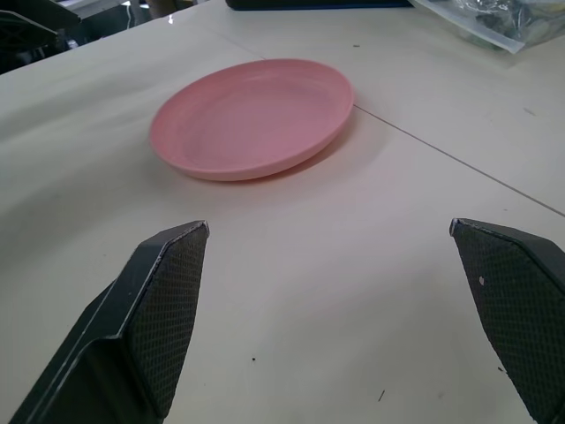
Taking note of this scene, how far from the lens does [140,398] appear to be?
64 mm

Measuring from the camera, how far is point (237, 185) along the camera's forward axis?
0.298 meters

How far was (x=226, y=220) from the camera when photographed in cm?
27.0

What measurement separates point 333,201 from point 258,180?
2.74 inches

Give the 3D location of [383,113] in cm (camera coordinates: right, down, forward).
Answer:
(10.4, -9.6, 34.0)

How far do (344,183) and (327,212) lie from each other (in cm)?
3.5

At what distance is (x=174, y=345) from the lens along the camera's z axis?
7.4 cm

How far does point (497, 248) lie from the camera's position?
8.1 cm

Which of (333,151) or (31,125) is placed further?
(31,125)

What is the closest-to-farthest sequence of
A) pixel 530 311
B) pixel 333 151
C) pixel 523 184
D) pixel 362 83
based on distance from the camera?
pixel 530 311
pixel 523 184
pixel 333 151
pixel 362 83

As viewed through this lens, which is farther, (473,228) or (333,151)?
(333,151)

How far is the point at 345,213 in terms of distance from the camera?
255mm

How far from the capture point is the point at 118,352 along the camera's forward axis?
0.188ft

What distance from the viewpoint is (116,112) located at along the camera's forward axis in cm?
43.9

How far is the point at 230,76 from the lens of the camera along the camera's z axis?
1.385ft

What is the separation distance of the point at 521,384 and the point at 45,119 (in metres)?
0.551

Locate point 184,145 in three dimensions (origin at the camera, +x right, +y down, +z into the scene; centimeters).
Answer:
(-9.1, -6.5, 34.4)

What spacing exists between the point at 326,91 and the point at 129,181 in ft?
0.722

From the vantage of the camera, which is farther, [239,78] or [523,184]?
[239,78]

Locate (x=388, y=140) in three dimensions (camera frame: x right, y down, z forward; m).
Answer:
(0.099, -0.062, 0.309)

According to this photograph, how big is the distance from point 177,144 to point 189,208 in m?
0.090

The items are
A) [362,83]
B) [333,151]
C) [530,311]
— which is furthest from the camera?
[362,83]

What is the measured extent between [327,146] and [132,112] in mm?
262
